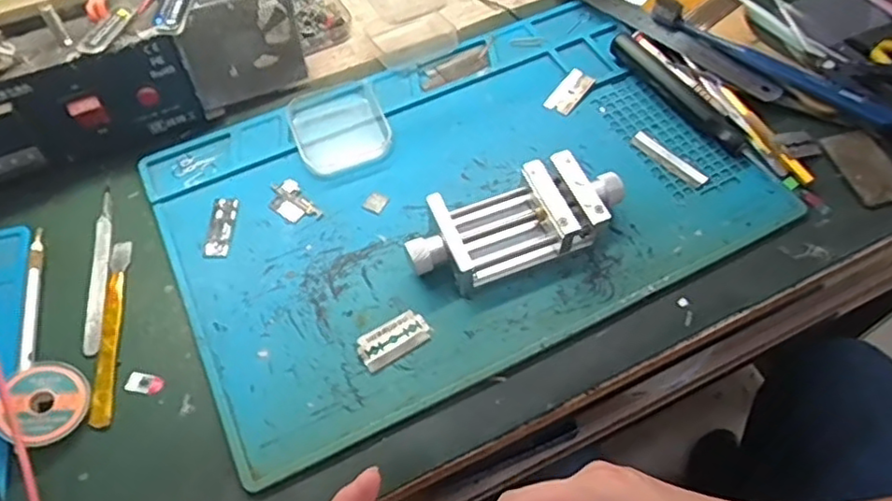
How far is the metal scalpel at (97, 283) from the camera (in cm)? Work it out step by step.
Opposite edges: (109, 189), (91, 356)
True size ~ 10.6 cm
Apparent size = sqrt((109 - 91)**2 + (356 - 189)**2) = 168 px
Focal length ~ 650 px
Depth = focal length * true size / apparent size = 650 * 10.6 / 168 = 41.0 cm
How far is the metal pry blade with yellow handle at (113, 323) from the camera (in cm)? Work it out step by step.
Opposite edges: (125, 242), (99, 429)
True size ~ 11.3 cm
Apparent size = sqrt((125 - 99)**2 + (429 - 242)**2) = 189 px
Depth = focal length * true size / apparent size = 650 * 11.3 / 189 = 38.9 cm
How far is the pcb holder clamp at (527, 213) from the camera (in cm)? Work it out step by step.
Opposite edges: (409, 258), (619, 177)
True size ~ 13.6 cm
Apparent size = sqrt((619 - 409)**2 + (258 - 177)**2) = 225 px
Depth = focal length * true size / apparent size = 650 * 13.6 / 225 = 39.3 cm
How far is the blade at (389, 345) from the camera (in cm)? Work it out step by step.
Opposite edges: (360, 359), (425, 320)
True size ~ 4.4 cm
Apparent size = sqrt((425 - 360)**2 + (359 - 320)**2) = 76 px
Depth = focal length * true size / apparent size = 650 * 4.4 / 76 = 37.6 cm
